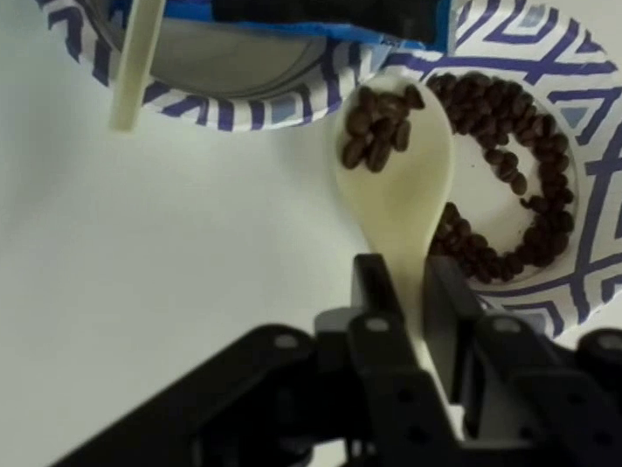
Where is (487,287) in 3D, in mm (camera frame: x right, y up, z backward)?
(77, -24, -286)

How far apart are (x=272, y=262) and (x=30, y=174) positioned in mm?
99

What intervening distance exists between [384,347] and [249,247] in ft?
0.482

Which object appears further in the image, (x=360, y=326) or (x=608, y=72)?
(x=608, y=72)

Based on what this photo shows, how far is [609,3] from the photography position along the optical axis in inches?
13.89

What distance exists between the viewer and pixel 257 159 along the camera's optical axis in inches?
10.53

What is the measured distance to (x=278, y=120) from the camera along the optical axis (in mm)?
231

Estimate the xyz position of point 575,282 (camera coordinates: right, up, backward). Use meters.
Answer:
(0.115, -0.022, -0.285)

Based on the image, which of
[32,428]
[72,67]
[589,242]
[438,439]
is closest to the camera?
[438,439]

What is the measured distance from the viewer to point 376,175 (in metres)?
0.187

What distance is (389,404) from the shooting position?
0.315 ft

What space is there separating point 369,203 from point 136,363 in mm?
114

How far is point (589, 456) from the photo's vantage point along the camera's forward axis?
0.086 m

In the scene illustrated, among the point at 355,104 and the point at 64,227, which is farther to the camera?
the point at 64,227

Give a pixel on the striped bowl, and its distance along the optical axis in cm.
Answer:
[621,171], 29.9 cm

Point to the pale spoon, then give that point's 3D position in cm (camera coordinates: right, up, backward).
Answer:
(401, 197), at (2.6, 1.0, -18.4)

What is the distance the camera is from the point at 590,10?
34.7 cm

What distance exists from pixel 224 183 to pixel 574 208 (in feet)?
0.548

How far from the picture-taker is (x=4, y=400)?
0.221 metres
